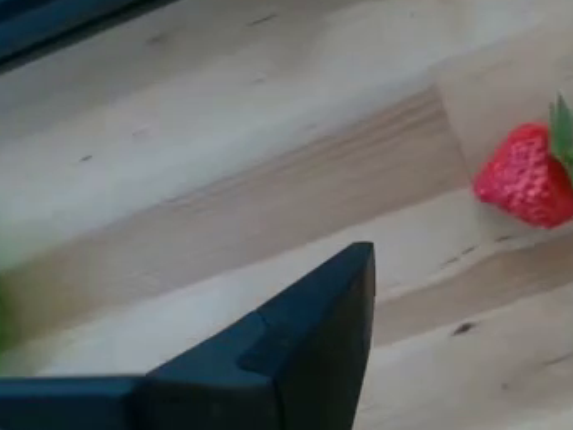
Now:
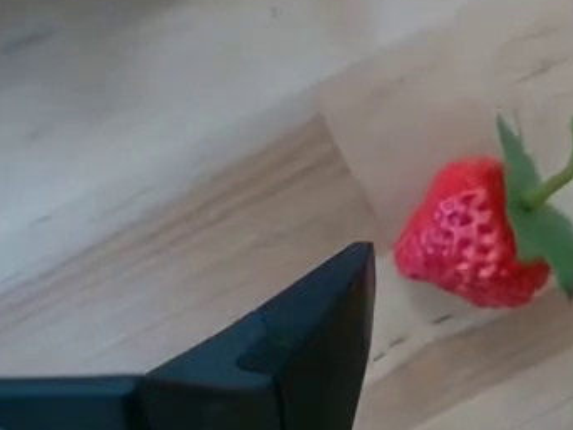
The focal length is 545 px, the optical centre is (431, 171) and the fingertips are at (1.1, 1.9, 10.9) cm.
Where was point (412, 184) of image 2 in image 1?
[491, 139]
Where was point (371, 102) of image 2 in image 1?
[469, 80]
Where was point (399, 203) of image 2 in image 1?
[481, 151]
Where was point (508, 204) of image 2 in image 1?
[556, 159]
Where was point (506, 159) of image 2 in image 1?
[558, 126]
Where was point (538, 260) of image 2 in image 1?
out of view
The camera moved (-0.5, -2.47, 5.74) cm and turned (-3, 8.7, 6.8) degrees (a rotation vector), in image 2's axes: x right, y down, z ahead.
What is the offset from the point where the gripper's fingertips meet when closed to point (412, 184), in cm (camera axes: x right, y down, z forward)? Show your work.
Same point in image 1: (491, 139)
Lens distortion: small
Corrected for the turn = (491, 139) rotated by (3, -8.7, -6.8) degrees = (402, 108)
Shift in y = 108 - 184 = -76 px
Pixels from centre = 108 - 171 = -63 px
Depth = (focal length * move down - pixels from centre * move ahead) / shift = (545 * (-2.47) - (-63) * 5.74) / (-76) = (-1346.15 - (-361.62)) / (-76) = -984.53 / (-76) = 13.0 cm
Right of the camera = (x - centre x) * depth / focal length = (412 - 431) * 13.0 / 545 = -0.5 cm
Down from the camera = (y - centre y) * depth / focal length = (184 - 171) * 13.0 / 545 = 0.3 cm
Offset = (right, down, depth) - fingertips = (-0.5, 0.3, 13.0) - (1.1, 1.9, 10.9) = (-1.6, -1.6, 2.1) cm
Between the fingers? no
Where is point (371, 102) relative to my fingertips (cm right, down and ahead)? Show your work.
Same point in image 1: (469, 80)
Lens distortion: small
Corrected for the turn = (469, 80) rotated by (3, -8.7, -6.8) degrees = (373, 51)
Shift in y = 51 - 102 = -51 px
Pixels from centre = 51 - 171 = -120 px
Depth = (focal length * move down - pixels from centre * move ahead) / shift = (545 * (-2.47) - (-120) * 5.74) / (-51) = (-1346.15 - (-688.8)) / (-51) = -657.35 / (-51) = 12.9 cm
Right of the camera = (x - centre x) * depth / focal length = (371 - 431) * 12.9 / 545 = -1.4 cm
Down from the camera = (y - centre y) * depth / focal length = (102 - 171) * 12.9 / 545 = -1.6 cm
Offset = (right, down, depth) - fingertips = (-1.4, -1.6, 12.9) - (1.1, 1.9, 10.9) = (-2.5, -3.5, 2.0) cm
Between the fingers? no
